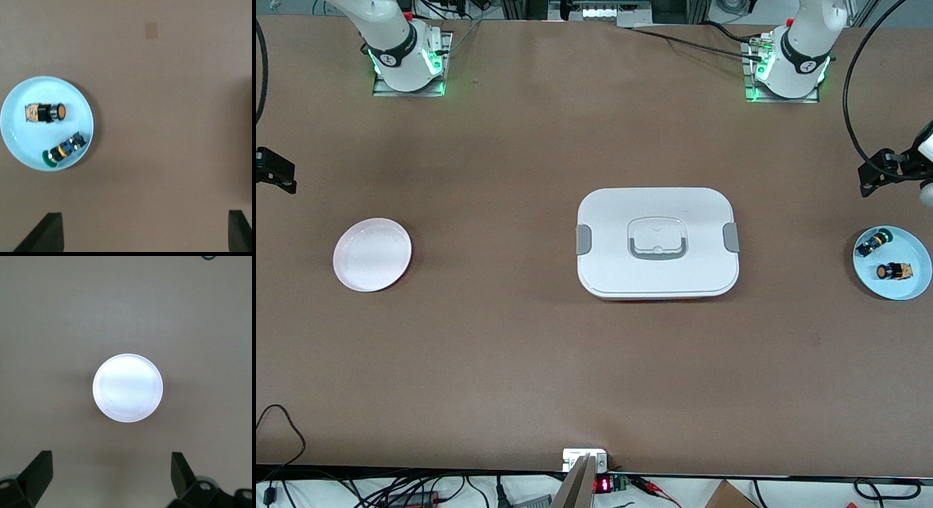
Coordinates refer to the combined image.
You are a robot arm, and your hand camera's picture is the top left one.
Along the approach vector, what's the offset from the TCP to the switch at pixel [65, 149]?
357 mm from the fingertips.

Do we move right or left to line up with the switch at pixel [65, 149]?
My answer: left.

